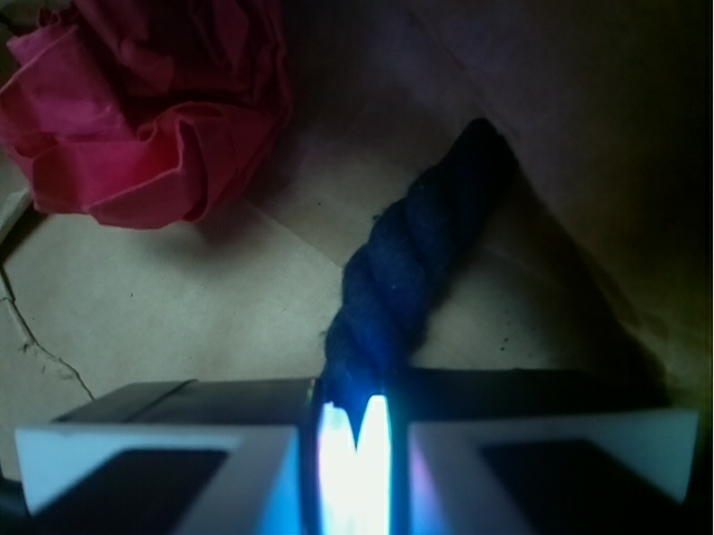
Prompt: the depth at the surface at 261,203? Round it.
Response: I'd estimate 3 inches.

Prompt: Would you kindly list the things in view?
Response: In view are a crumpled pinkish-red item, a dark blue twisted rope-like piece, a brownish paper-like or cardboard-like surface, and the gripper's jaws with a bright light between them.

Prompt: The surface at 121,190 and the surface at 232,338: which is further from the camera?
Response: My answer is the surface at 232,338.

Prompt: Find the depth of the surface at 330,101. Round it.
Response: I'd say 4 inches.

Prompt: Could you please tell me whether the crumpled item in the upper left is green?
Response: No, the crumpled item in the upper left is a pinkish red.

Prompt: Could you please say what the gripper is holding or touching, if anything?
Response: The gripper appears to have the near end of a dark blue twisted rope-like piece between its jaws, though the glare makes it hard to tell whether it is firmly held.

